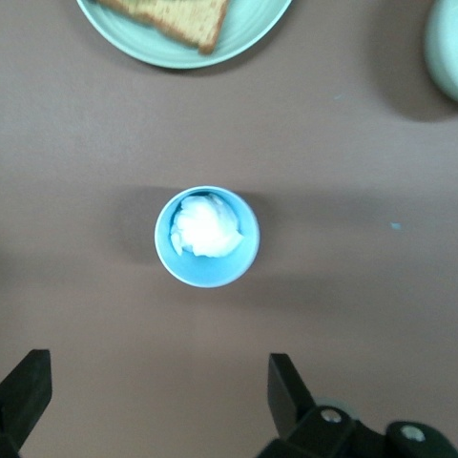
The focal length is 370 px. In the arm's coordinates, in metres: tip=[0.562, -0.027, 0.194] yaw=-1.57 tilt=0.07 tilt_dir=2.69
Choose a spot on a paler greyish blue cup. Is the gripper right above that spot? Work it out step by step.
Paler greyish blue cup: pixel (197, 271)
Spot straight below the gripper: (179, 265)
Error right in the picture ≈ 0.018 m
Error up in the picture ≈ 0.009 m
Picture right, in the arm's axes = (cos(yaw), sin(yaw)) = (cos(-1.57), sin(-1.57)) = (0.001, -1.000)
Picture up, in the arm's axes = (-sin(yaw), cos(yaw)) = (1.000, 0.001)
Move = error right × picture right + error up × picture up = 0.018 × (0.001, -1.000) + 0.009 × (1.000, 0.001) = (0.009, -0.018) m
Goal = tip + move = (0.562, -0.027) + (0.009, -0.018) = (0.571, -0.045) m
Distance to move = √(0.009² + (-0.018)²) = 0.02012 m
Lined up (within 0.02 m)? 0.02012 ≥ 0.02, so no
